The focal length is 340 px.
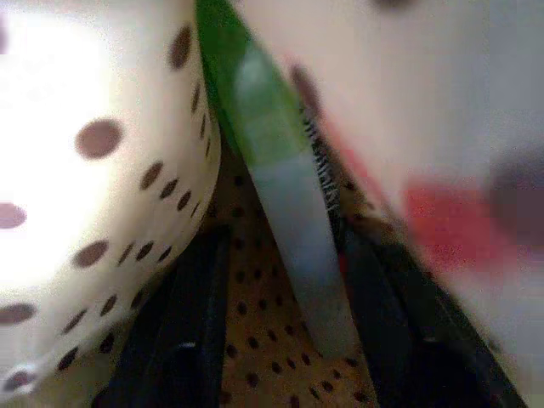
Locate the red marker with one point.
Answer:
(442,226)

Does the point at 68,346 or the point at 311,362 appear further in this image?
the point at 311,362

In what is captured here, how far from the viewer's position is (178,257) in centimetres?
7.6

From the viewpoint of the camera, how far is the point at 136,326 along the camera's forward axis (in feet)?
0.21

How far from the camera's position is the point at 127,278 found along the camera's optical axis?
0.206 ft

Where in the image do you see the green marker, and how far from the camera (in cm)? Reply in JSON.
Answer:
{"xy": [272, 169], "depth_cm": 8.0}

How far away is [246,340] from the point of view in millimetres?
100

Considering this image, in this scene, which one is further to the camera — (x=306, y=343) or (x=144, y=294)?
(x=306, y=343)

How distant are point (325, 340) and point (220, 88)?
8.3 centimetres

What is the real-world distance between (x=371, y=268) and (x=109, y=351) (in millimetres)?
59

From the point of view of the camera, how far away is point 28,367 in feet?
0.22

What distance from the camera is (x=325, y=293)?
0.10 meters

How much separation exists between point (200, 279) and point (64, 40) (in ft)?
0.16

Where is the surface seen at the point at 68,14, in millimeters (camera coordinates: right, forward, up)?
(-24, 39, 23)

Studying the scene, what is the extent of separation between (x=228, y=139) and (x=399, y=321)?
0.06 m

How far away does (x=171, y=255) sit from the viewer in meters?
0.07

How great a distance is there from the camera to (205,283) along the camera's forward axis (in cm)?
7.0

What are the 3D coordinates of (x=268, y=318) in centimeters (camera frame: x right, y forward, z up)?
(0.0, 10.7, -3.6)
